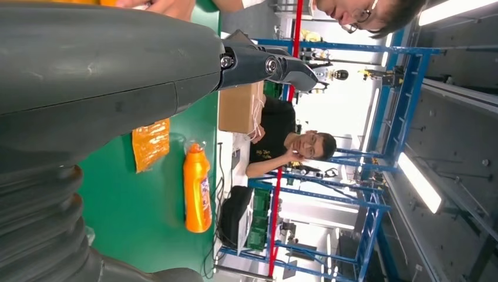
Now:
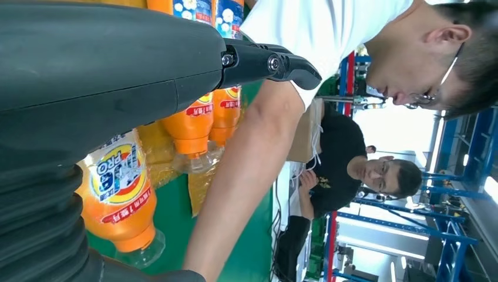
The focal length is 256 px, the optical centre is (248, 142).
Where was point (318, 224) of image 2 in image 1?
[263, 200]
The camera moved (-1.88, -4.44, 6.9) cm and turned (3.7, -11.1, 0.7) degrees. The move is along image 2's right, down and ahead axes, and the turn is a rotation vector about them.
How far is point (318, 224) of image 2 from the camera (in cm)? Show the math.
Same point in image 1: (263, 200)
Lens distortion: small
Corrected for the turn = (263, 200) rotated by (-3.7, 11.1, -0.7) degrees = (316, 219)
Parallax in y = 219 - 224 = -5 px, too small to triangulate
Depth by eye ≈ 288.4 cm
